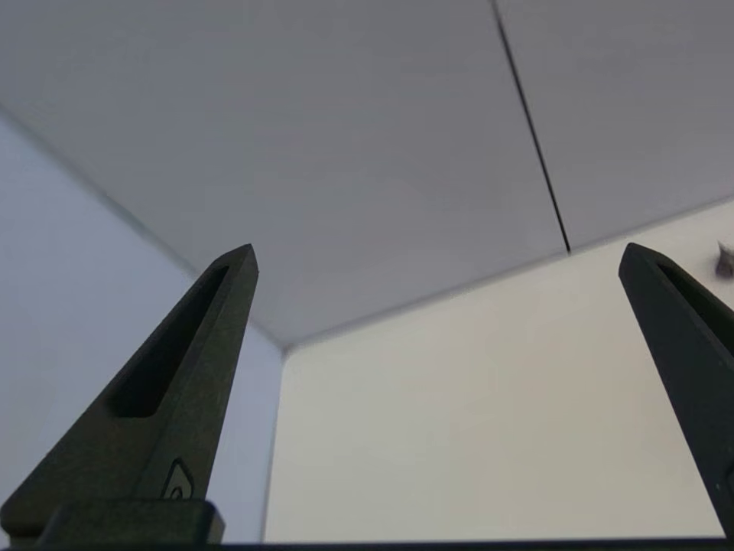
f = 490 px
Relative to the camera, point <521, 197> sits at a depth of 50.6 centimetres.
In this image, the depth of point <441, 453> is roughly 50.0 centimetres.
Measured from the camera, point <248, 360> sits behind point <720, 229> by 12.3 centimetres.
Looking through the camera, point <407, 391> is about 56.5 centimetres away.
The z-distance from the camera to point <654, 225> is 53.5 centimetres.
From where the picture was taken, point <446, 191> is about 50.1 centimetres away.
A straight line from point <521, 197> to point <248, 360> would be 37.5 centimetres long.
